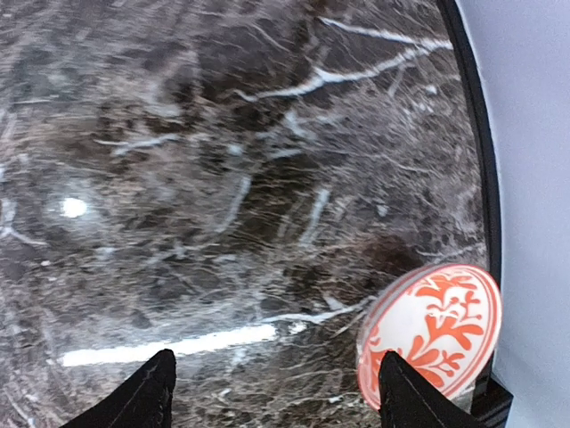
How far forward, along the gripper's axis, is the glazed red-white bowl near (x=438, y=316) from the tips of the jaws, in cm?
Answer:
That'd be 9.0 centimeters.
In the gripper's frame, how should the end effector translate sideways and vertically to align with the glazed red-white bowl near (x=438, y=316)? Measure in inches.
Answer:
The sideways and vertical offset from the gripper's axis to the glazed red-white bowl near (x=438, y=316) is 4.9 inches to the right and 2.8 inches down.
